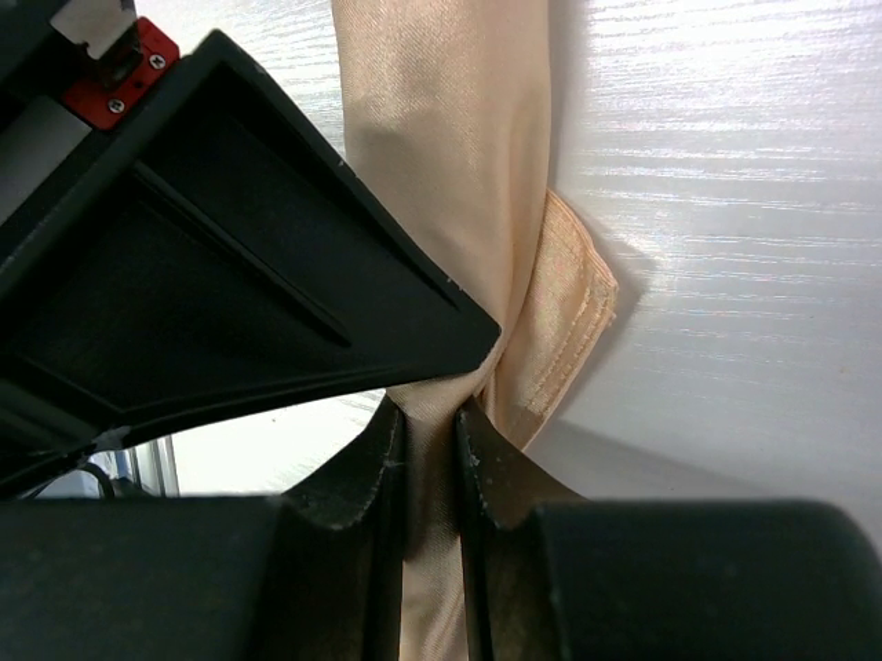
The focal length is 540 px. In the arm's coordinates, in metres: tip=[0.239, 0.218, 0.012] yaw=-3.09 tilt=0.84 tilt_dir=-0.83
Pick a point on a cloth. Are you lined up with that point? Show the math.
Cloth: at (445, 76)
Where the gripper would land if it went straight down: (452, 395)
Error right in the picture ≈ 0.012 m
Error up in the picture ≈ 0.081 m
Picture right, in the arm's axes = (cos(yaw), sin(yaw)) = (cos(-3.09), sin(-3.09)) = (-0.999, -0.052)
Picture up, in the arm's axes = (-sin(yaw), cos(yaw)) = (0.052, -0.999)
Move = error right × picture right + error up × picture up = 0.012 × (-0.999, -0.052) + 0.081 × (0.052, -0.999) = (-0.008, -0.082) m
Goal = tip + move = (0.239, 0.218) + (-0.008, -0.082) = (0.231, 0.136) m
Distance to move = √((-0.008)² + (-0.082)²) = 0.082 m
Lined up (within 0.02 m)? 0.082 ≥ 0.02, so no
